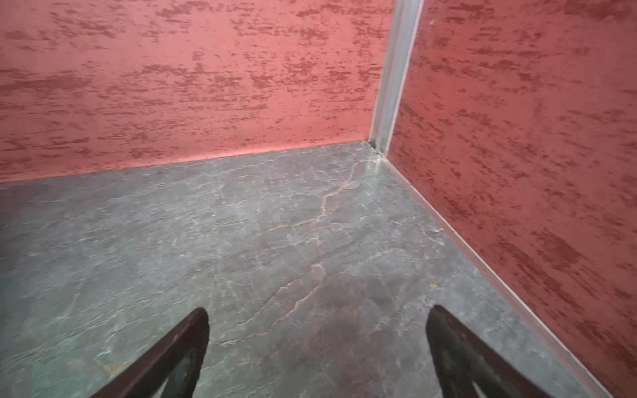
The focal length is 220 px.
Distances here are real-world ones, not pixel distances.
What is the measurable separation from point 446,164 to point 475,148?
5.4 centimetres

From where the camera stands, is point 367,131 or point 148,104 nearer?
point 148,104

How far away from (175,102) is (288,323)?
0.360m

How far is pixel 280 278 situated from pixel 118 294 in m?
0.158

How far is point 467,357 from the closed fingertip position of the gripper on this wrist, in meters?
0.054

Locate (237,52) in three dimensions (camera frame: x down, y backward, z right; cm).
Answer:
(-20.5, -35.0, -12.1)

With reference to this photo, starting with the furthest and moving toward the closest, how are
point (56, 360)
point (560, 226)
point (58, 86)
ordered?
point (58, 86)
point (560, 226)
point (56, 360)

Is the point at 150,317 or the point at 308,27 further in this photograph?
the point at 308,27

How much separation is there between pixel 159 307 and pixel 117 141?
0.308 meters

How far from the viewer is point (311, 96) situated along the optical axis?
42.1 centimetres

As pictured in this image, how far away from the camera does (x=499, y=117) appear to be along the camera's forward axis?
0.271 metres

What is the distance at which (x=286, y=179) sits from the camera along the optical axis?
366 millimetres

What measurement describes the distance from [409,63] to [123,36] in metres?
0.442

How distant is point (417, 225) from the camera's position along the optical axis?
297 mm

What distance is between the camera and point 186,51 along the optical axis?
331mm

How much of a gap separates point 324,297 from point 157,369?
173mm

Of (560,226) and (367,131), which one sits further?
(367,131)

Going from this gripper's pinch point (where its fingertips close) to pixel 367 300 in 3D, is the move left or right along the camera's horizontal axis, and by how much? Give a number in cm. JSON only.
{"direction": "right", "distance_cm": 5.3}

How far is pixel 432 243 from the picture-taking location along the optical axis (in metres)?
0.275

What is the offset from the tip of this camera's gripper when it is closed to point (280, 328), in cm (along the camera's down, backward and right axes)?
(6.3, -10.8, -3.0)

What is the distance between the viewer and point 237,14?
32.3 cm

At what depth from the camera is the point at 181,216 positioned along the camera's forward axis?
0.301 m

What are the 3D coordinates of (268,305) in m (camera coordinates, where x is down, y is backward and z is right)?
(0.101, -0.216, -0.044)

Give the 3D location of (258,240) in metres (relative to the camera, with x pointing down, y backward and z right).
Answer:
(0.055, -0.274, -0.069)

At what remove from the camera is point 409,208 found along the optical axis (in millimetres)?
320

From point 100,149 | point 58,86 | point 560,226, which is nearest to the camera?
point 560,226

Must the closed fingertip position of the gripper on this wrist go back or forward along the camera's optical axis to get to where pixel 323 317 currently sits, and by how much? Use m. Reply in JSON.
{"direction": "forward", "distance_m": 0.115}
